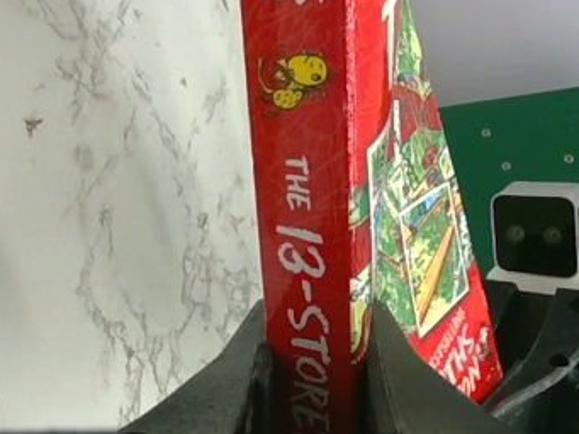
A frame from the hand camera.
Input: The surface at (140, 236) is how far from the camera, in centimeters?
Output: 35 cm
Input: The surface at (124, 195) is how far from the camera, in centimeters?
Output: 35 cm
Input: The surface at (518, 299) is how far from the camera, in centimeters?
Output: 29 cm
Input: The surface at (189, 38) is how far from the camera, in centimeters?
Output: 41 cm
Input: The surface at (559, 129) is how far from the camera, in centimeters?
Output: 56 cm
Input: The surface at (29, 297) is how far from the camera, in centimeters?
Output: 29 cm
